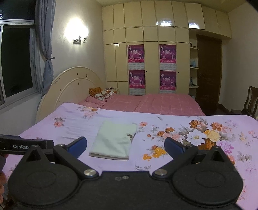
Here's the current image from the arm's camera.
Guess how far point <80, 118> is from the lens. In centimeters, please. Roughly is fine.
I'd say 87cm.
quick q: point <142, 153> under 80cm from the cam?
yes
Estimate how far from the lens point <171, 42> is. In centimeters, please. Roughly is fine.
It's 236cm away.
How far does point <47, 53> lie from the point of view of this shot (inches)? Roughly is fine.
It's 46in away.
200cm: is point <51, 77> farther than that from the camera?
no
